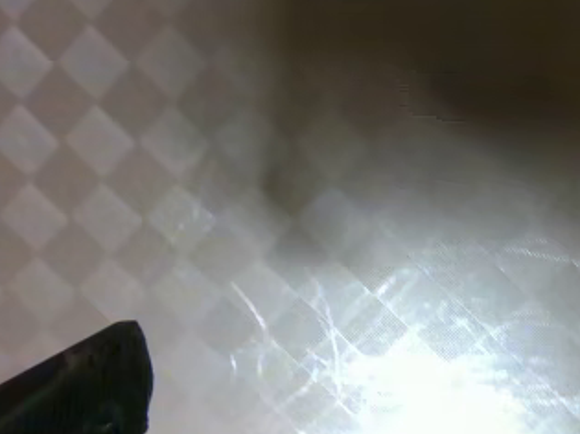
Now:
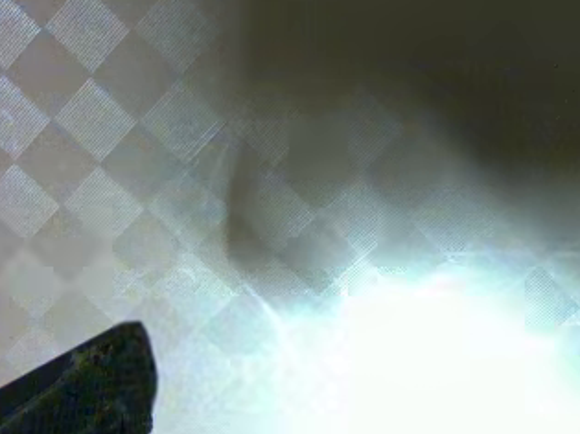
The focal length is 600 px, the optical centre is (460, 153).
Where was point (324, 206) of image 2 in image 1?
[299, 210]
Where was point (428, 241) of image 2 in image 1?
[393, 240]
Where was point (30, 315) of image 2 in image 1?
[39, 317]
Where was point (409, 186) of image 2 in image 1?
[374, 189]
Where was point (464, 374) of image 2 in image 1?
[432, 365]
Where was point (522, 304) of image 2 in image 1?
[482, 297]
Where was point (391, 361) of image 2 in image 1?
[364, 354]
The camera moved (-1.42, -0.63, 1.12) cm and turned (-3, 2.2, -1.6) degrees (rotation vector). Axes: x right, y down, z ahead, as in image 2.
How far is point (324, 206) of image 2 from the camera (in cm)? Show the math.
Match in image 1: (299, 210)
Lens distortion: small
Without the rotation = (299, 210) rotated by (3, -2.2, 1.6) degrees = (274, 174)
Disparity in x = 274 - 324 = -50 px
Pixels from centre = 274 - 460 = -186 px
Depth = (focal length * move right - pixels from centre * move ahead) / disparity = (600 * (-1.42) - (-186) * 1.12) / (-50) = (-852 - (-208.32)) / (-50) = -643.68 / (-50) = 12.9 cm
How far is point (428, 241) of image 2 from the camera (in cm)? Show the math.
Match in image 1: (393, 240)
Lens distortion: small
Without the rotation = (393, 240) rotated by (3, -2.2, 1.6) degrees = (368, 206)
Disparity in x = 368 - 428 = -60 px
Pixels from centre = 368 - 460 = -92 px
Depth = (focal length * move right - pixels from centre * move ahead) / disparity = (600 * (-1.42) - (-92) * 1.12) / (-60) = (-852 - (-103.04)) / (-60) = -748.96 / (-60) = 12.5 cm
